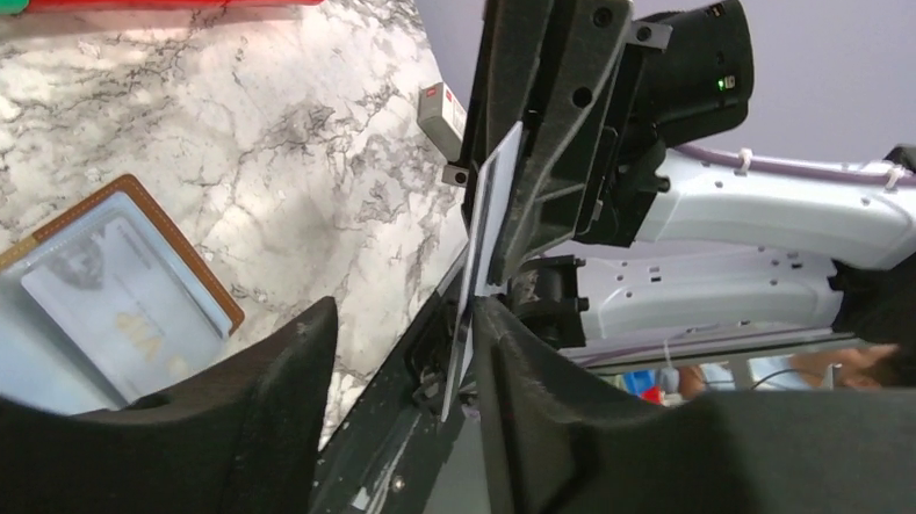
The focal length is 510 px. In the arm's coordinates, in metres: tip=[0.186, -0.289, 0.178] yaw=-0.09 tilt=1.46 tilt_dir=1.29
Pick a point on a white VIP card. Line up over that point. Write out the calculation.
White VIP card: pixel (121, 306)
Spot straight below the gripper: (98, 371)
Offset right in the image ≈ 0.001 m
Offset up in the image ≈ 0.030 m
Image right, in the arm's axes = (cos(yaw), sin(yaw)) = (cos(-0.09), sin(-0.09)) = (0.996, -0.090)
Image up, in the arm's axes = (-sin(yaw), cos(yaw)) = (0.090, 0.996)
Move = offset right * image right + offset up * image up = 0.001 * (0.996, -0.090) + 0.030 * (0.090, 0.996) = (0.004, 0.030) m
Target = tip + move = (0.186, -0.289) + (0.004, 0.030) = (0.190, -0.259) m
Length of the move = sqrt(0.004^2 + 0.030^2) = 0.030 m
Lined up before the move (within 0.02 m)? 0.030 >= 0.02, so no
